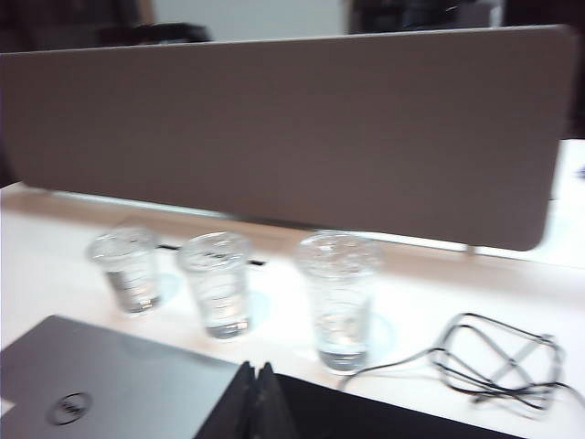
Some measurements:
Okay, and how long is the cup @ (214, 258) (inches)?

about 5.3 inches

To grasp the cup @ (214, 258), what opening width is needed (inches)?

about 2.8 inches

